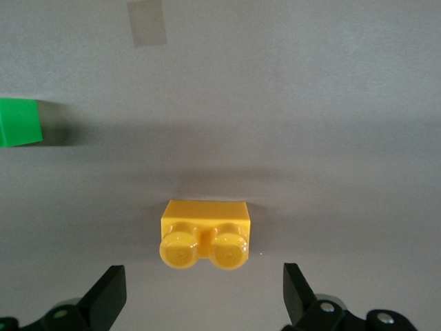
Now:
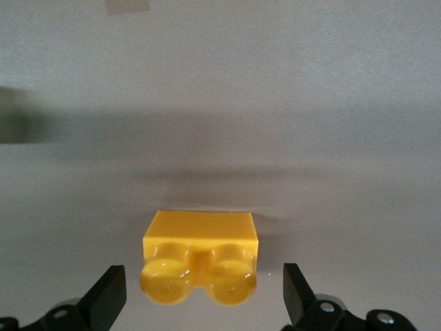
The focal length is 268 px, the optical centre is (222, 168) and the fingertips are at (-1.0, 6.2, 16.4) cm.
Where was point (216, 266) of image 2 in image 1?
[217, 238]
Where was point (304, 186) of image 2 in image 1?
[289, 180]
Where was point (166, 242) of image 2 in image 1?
[179, 221]
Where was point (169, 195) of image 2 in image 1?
[179, 188]
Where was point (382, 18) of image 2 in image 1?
[346, 49]
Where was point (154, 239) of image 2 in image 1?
[169, 219]
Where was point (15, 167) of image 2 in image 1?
[57, 164]
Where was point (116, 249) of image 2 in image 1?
[136, 232]
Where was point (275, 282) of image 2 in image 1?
[266, 260]
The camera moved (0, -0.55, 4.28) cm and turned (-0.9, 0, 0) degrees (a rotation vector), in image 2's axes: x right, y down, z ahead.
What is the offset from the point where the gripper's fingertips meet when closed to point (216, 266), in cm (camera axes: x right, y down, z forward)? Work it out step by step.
Same point in image 1: (217, 238)
Lens distortion: small
Without the rotation = (217, 238) rotated by (0.9, 0, 0) degrees = (217, 234)
Parallax in y = 234 - 266 = -32 px
Pixels from centre = 234 - 168 = 66 px
Depth = (focal length × move down - pixels from centre × move ahead) / parallax = (268 × (-0.55) - 66 × 4.28) / (-32) = (-147.4 - 282.48) / (-32) = -429.88 / (-32) = 13.4 cm
Right of the camera = (x - centre x) × depth / focal length = (216 - 222) × 13.4 / 268 = -0.3 cm
Down from the camera = (y - centre y) × depth / focal length = (266 - 168) × 13.4 / 268 = 4.9 cm
From the fingertips = (right, down, depth) - fingertips = (-0.3, 4.9, 13.4) - (-1.0, 6.2, 16.4) = (0.7, -1.3, -3.0) cm
Would closing now pinch that exact spot? maybe
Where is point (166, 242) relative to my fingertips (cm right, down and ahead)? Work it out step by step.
Same point in image 1: (179, 221)
Lens distortion: small
Without the rotation = (179, 221) rotated by (0.9, 0, 0) degrees = (179, 217)
Parallax in y = 217 - 242 = -25 px
Pixels from centre = 217 - 168 = 49 px
Depth = (focal length × move down - pixels from centre × move ahead) / parallax = (268 × (-0.55) - 49 × 4.28) / (-25) = (-147.4 - 209.72) / (-25) = -357.12 / (-25) = 14.3 cm
Right of the camera = (x - centre x) × depth / focal length = (166 - 222) × 14.3 / 268 = -3.0 cm
Down from the camera = (y - centre y) × depth / focal length = (242 - 168) × 14.3 / 268 = 3.9 cm
From the fingertips = (right, down, depth) - fingertips = (-3.0, 3.9, 14.3) - (-1.0, 6.2, 16.4) = (-2.0, -2.3, -2.1) cm
Would closing now pinch that exact spot? no
